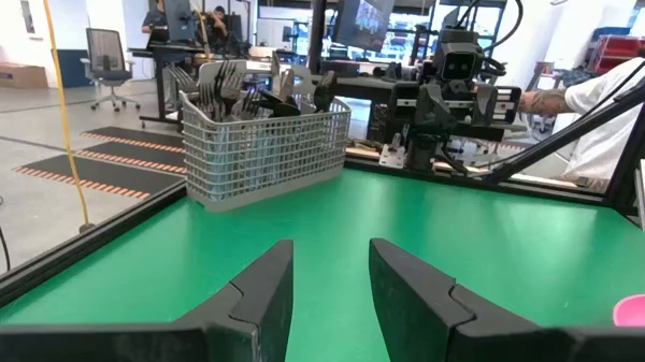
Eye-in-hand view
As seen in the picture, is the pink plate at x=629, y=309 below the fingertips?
Yes
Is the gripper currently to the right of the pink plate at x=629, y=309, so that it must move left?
No
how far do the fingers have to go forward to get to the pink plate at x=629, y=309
17.8 centimetres
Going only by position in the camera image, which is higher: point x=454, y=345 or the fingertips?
The fingertips
